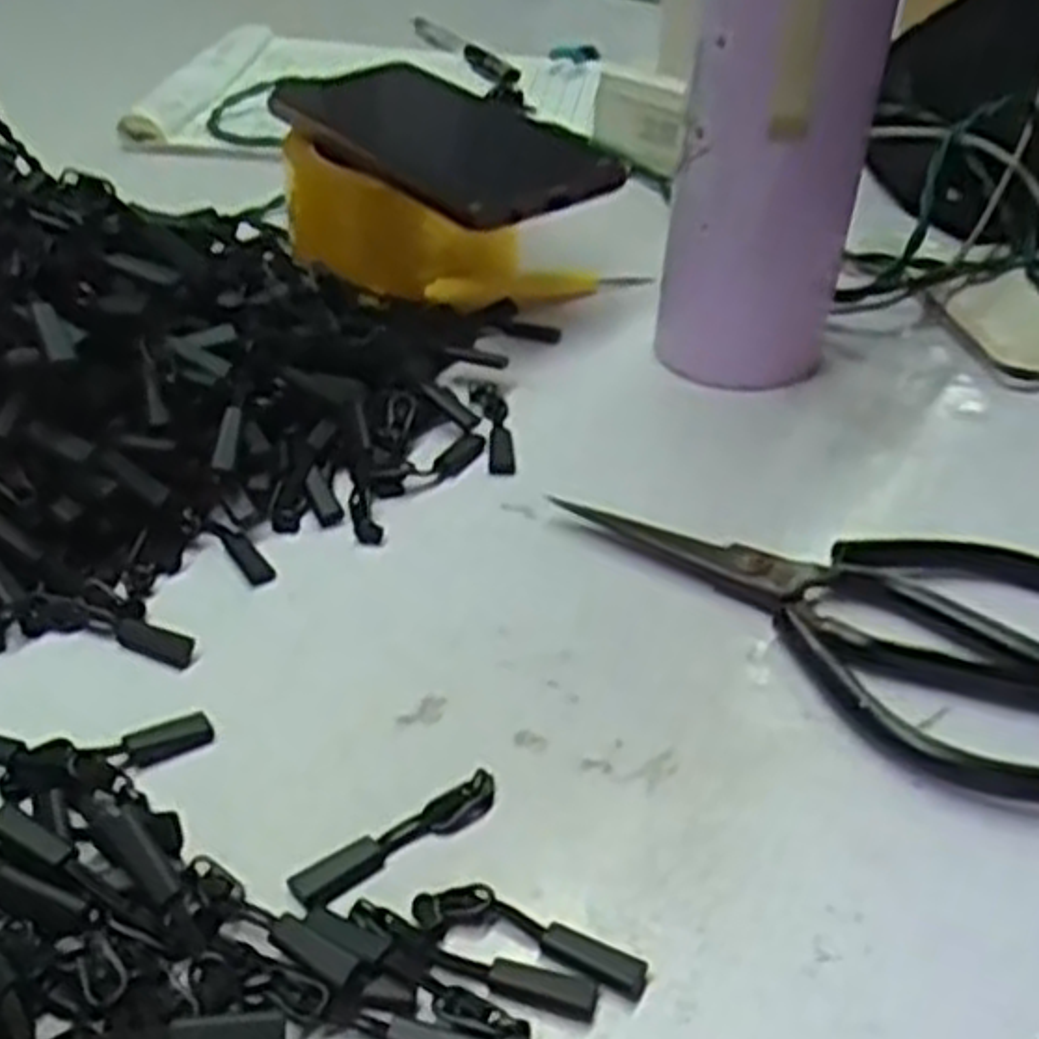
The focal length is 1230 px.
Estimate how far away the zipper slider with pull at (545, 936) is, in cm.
28.3
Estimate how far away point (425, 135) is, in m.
0.500
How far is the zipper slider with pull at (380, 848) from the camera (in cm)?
30.4
